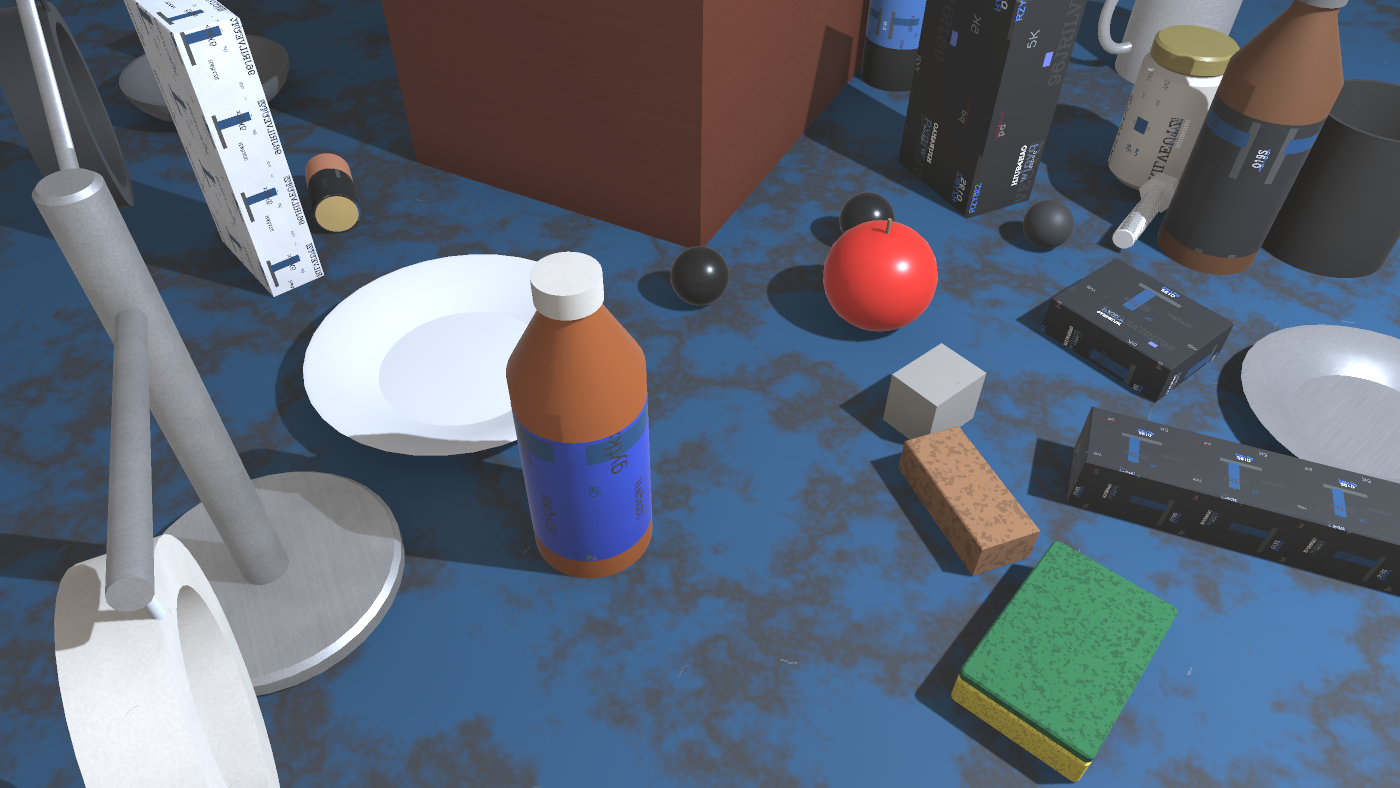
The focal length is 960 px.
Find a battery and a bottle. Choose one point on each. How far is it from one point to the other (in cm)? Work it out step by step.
Battery: pixel (332, 193), depth ≈ 68.9 cm
Bottle: pixel (581, 423), depth ≈ 41.5 cm
Gap in the image plane ≈ 26.5 cm
Depth gap = 68.9 − 41.5 = 27.4 cm
Total distance = √(gap in the image plane² + depth gap²) = √(26.5² + 27.4²) = 38.1 cm
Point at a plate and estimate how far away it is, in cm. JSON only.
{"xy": [424, 356], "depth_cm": 60.9}
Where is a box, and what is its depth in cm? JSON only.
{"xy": [229, 136], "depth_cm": 57.7}
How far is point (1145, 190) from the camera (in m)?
0.739
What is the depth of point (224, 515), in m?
0.435
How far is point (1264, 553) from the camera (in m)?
0.505
